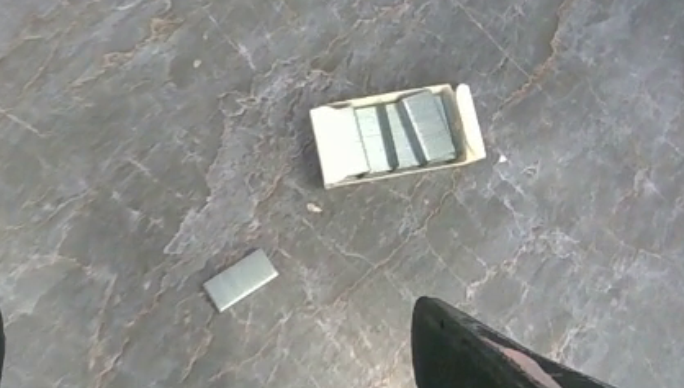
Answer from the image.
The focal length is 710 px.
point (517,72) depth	311 millimetres
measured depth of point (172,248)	265 millimetres
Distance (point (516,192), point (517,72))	50 millimetres
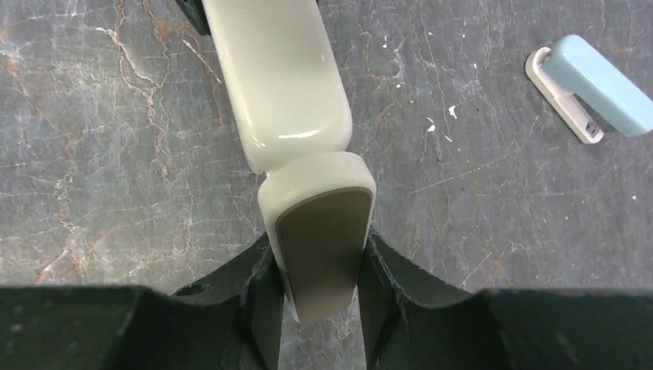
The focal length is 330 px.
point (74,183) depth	186 millimetres
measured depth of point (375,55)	246 millimetres
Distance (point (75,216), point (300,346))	159 millimetres
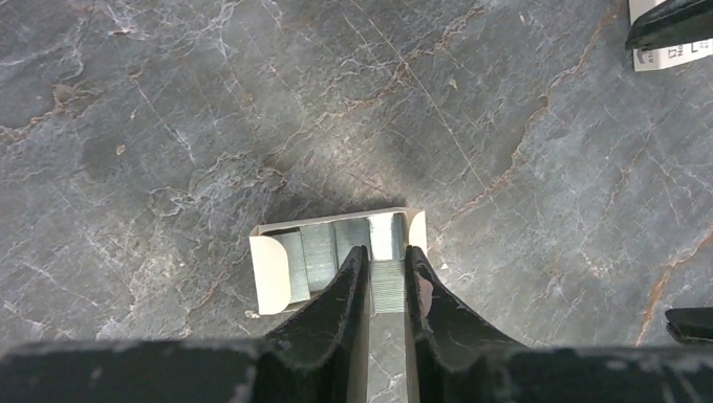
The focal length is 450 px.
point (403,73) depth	171 millimetres
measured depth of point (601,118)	195 millimetres
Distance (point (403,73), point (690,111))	148 millimetres
